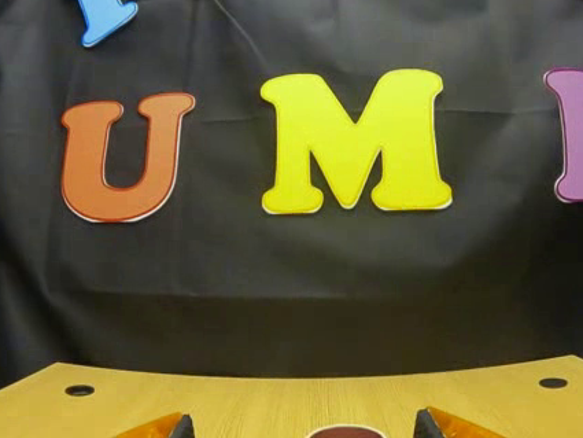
i need the depth for the spot at (7,335)
1: 43.0 centimeters 2: 22.3 centimeters 3: 82.8 centimeters
3: 82.8 centimeters
Estimate the distance between the camera and the spot at (530,302).
1: 75.5 centimeters 2: 39.0 centimeters
1: 75.5 centimeters
Estimate depth: the spot at (189,155).
1: 209.9 centimeters 2: 89.3 centimeters 3: 136.9 centimeters
2: 89.3 centimeters
